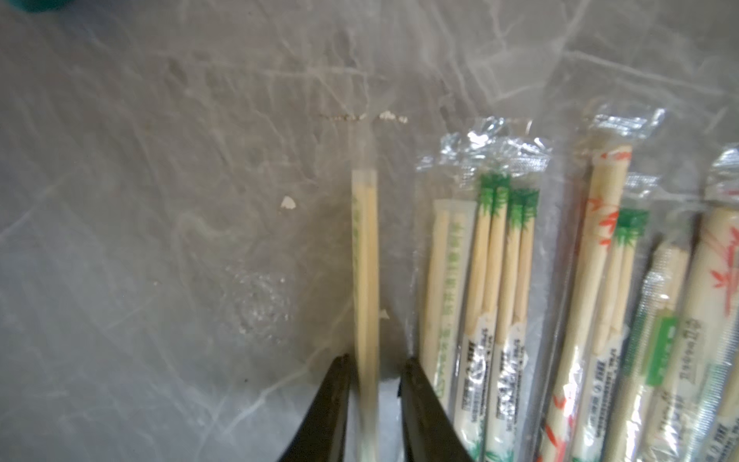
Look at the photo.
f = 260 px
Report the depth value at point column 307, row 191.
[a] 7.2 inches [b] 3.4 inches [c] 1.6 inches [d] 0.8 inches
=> b
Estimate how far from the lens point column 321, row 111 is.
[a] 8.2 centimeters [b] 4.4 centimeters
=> a
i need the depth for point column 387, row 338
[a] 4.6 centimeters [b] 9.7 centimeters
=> b
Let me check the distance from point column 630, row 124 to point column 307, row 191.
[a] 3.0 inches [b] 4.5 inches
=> b
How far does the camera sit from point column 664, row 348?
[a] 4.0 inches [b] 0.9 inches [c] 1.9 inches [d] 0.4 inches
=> a
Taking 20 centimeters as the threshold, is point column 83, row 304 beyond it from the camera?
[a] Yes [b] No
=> b
